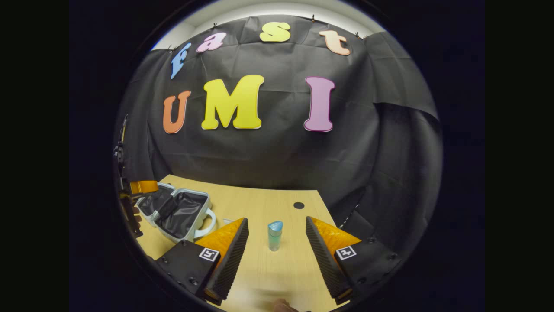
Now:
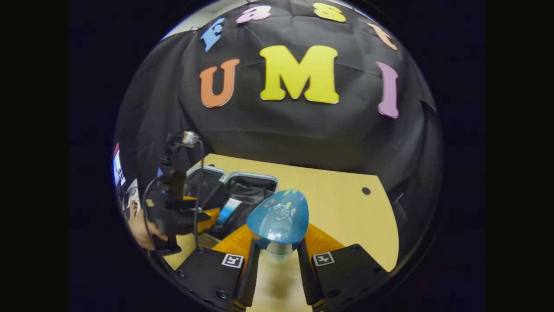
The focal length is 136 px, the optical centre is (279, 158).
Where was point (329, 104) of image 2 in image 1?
[253, 129]
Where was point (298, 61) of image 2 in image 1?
[230, 93]
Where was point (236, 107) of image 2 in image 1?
[186, 135]
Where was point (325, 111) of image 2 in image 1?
[250, 136]
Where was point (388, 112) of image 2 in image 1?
[317, 127]
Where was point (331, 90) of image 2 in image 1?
[254, 117]
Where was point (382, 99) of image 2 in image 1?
[309, 115]
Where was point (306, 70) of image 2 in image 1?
[234, 101]
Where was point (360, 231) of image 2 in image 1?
[283, 243]
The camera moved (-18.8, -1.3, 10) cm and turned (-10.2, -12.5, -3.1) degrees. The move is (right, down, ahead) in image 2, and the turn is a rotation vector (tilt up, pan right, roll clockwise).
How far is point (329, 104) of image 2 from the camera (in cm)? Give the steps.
In image 1: (253, 129)
Lens distortion: too large to triangulate
Estimated depth ≈ 52.6 cm
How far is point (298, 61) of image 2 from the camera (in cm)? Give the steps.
In image 1: (230, 93)
Lens distortion: too large to triangulate
Estimated depth ≈ 46.0 cm
